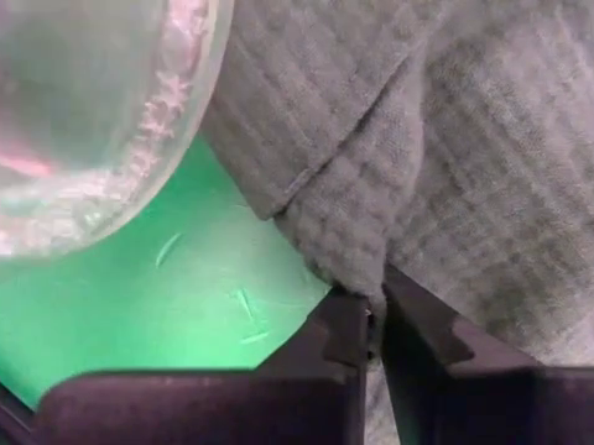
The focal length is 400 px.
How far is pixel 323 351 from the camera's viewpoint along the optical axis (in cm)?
6.1

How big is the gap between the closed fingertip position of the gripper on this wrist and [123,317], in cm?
7.3

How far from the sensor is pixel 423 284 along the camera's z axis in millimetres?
106

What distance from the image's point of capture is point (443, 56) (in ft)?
0.29

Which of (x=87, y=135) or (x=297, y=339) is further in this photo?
(x=87, y=135)

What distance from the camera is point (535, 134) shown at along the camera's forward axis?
0.09m

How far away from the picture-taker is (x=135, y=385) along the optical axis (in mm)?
36

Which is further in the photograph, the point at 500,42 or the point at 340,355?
the point at 500,42

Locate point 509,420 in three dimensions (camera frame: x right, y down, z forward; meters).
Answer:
(0.023, 0.021, 0.041)

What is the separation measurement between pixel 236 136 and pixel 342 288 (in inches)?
1.73

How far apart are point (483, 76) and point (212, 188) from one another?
7.1cm

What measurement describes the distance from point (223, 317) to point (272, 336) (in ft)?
0.05

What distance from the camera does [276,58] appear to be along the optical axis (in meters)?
0.09

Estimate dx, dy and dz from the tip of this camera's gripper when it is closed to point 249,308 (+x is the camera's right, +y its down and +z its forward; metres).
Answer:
(-0.033, 0.007, 0.011)

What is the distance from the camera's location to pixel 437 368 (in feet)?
0.20

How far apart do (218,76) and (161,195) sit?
0.04m

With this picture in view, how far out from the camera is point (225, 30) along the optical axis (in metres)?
0.09

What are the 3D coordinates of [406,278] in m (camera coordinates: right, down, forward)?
(0.026, 0.013, 0.092)

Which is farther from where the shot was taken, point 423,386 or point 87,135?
point 87,135

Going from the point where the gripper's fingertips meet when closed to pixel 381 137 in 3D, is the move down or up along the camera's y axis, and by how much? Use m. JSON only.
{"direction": "up", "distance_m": 0.038}

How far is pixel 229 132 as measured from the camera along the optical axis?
9.7 centimetres

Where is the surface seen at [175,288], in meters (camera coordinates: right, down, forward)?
(-0.035, 0.019, 0.119)

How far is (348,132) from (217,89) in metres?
0.03

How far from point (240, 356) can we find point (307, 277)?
35 mm

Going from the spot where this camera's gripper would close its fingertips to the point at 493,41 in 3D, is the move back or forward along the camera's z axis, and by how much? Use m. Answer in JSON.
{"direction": "back", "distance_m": 0.023}
